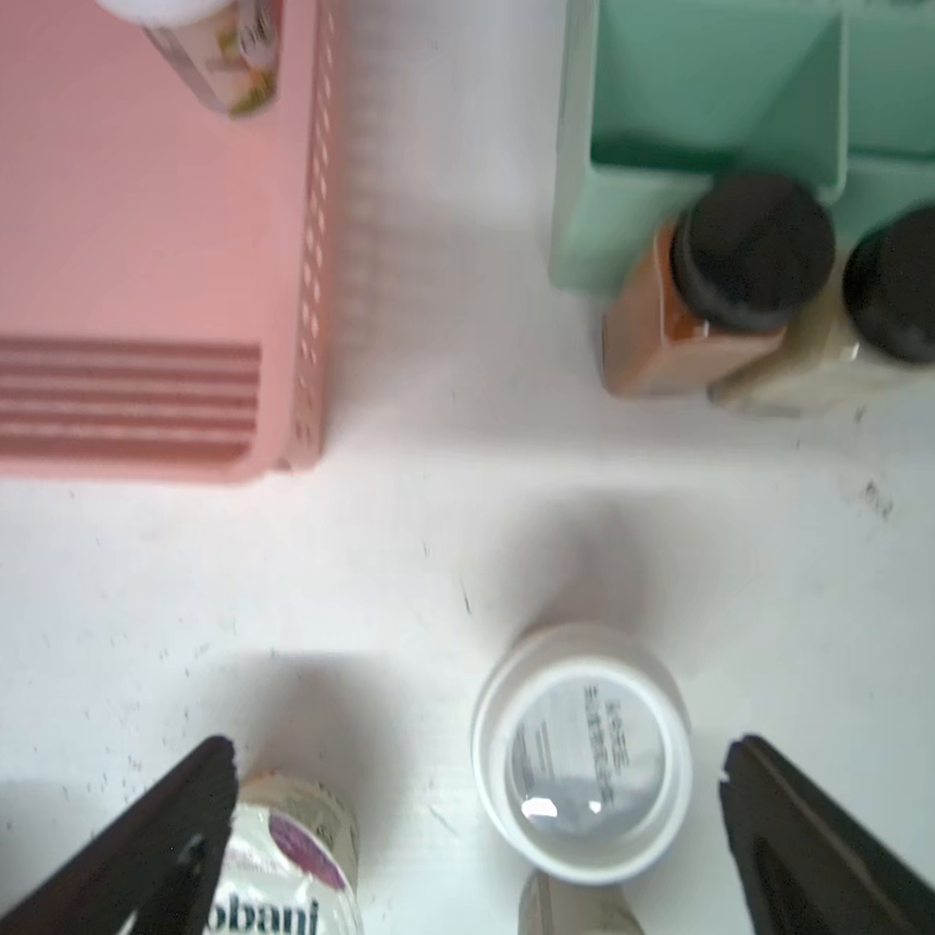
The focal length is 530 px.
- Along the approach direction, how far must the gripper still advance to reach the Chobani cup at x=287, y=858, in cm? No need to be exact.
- ~4 cm
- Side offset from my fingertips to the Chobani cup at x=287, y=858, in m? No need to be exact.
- 0.07 m to the left
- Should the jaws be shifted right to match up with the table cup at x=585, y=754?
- yes
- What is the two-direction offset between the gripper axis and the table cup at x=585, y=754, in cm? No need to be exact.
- 3 cm to the right, 7 cm down
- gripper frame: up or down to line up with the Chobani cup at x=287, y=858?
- down
